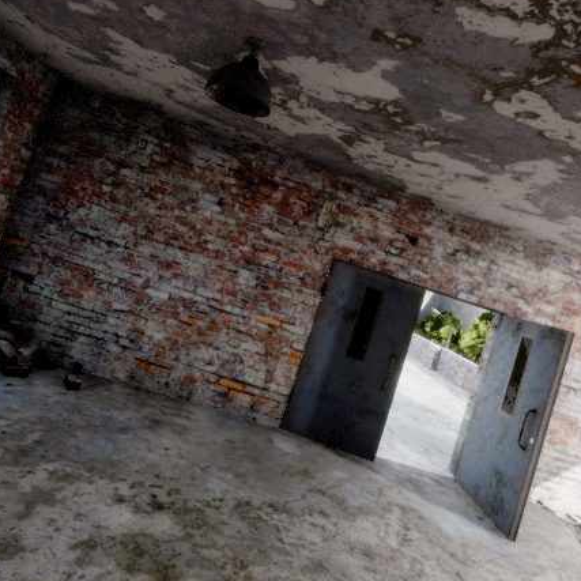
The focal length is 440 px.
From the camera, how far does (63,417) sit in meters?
4.11

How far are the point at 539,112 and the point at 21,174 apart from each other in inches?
206

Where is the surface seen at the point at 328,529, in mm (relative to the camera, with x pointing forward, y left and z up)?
(3769, -306, -1910)

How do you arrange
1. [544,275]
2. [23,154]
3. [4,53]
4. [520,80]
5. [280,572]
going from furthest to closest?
[544,275]
[23,154]
[4,53]
[280,572]
[520,80]

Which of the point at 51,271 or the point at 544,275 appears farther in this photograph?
the point at 544,275

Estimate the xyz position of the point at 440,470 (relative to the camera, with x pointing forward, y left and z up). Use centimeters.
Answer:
(597, -194, -229)

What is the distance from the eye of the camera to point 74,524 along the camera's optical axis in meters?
2.89

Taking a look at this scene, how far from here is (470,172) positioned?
12.2 ft

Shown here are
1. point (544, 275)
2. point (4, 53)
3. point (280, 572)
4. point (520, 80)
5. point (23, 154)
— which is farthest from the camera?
point (544, 275)

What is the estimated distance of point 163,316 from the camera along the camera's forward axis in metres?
5.30

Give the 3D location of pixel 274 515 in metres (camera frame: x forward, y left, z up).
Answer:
(3.72, 0.13, -1.77)

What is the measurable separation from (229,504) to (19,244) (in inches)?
148

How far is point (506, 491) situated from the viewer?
15.9 ft

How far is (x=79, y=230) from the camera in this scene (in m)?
5.12

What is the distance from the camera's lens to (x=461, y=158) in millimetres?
3461

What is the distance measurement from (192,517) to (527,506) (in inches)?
175

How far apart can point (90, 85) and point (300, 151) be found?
2519 mm

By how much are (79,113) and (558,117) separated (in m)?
4.94

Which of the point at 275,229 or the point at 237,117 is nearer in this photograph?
the point at 237,117

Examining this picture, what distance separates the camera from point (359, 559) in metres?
3.52

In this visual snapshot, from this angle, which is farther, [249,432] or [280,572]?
[249,432]

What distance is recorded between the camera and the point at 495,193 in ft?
13.5

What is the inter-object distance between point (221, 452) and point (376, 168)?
328cm
